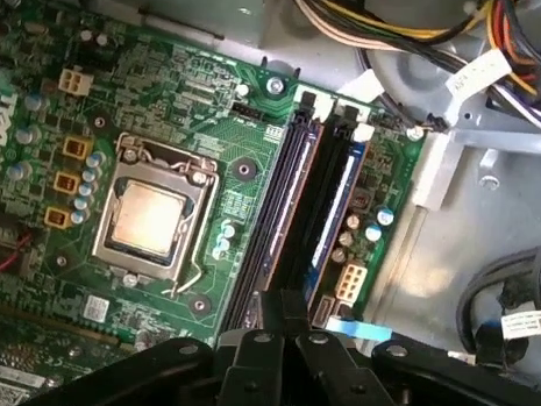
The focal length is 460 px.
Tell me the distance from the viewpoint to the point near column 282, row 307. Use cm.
Approximately 14.5 centimeters.

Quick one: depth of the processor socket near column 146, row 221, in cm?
Depth: 22.6 centimeters.

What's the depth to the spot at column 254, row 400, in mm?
It's 88 millimeters away.

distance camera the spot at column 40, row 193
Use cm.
The spot at column 40, row 193 sits about 22.6 centimeters away.

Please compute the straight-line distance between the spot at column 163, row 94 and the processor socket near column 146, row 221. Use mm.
Looks like 63 millimeters.

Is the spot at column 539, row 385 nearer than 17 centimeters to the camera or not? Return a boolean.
False

